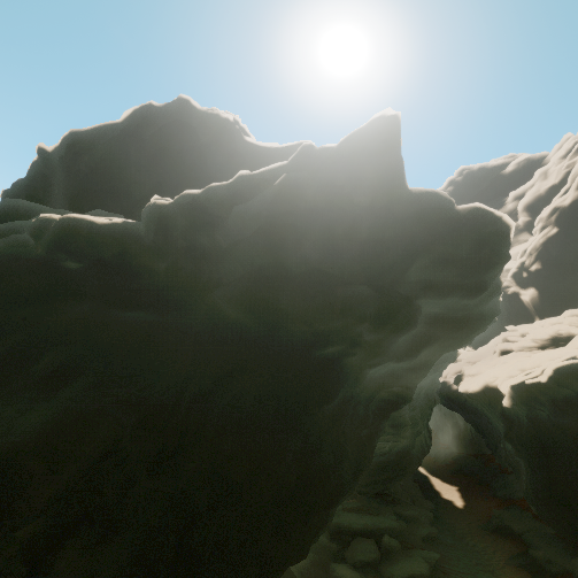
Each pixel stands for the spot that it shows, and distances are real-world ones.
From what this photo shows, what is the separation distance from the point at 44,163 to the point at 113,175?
15873mm

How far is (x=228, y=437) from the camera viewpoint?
10.2 m

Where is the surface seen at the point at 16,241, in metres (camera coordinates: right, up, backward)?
(-12.25, 2.15, -17.16)

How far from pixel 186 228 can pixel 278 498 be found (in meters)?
10.3

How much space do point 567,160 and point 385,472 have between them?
67.4 meters

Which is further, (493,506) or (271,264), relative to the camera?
(493,506)

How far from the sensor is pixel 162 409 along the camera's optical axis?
11401 mm

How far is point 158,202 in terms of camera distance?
49.4 ft

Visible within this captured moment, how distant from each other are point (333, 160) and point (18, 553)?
14.3 metres

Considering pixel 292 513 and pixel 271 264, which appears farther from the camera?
pixel 271 264

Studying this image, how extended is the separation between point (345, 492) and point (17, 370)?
37.0 ft

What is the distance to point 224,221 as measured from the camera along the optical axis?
48.8ft

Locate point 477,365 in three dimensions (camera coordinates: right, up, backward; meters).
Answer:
(16.14, -6.55, -30.78)

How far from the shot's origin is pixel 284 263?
12.2 m

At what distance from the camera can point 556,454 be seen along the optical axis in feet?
65.1

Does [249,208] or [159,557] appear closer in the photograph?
[159,557]

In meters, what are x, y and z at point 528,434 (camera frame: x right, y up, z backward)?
(14.14, -8.60, -21.18)

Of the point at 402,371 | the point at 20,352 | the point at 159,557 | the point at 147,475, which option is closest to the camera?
the point at 159,557

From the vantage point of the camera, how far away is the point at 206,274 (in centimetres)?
1546

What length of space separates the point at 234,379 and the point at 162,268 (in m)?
7.41

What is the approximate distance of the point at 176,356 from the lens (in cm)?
1263

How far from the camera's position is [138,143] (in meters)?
41.9

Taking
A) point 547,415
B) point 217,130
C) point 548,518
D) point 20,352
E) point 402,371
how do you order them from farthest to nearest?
point 217,130 → point 548,518 → point 547,415 → point 402,371 → point 20,352
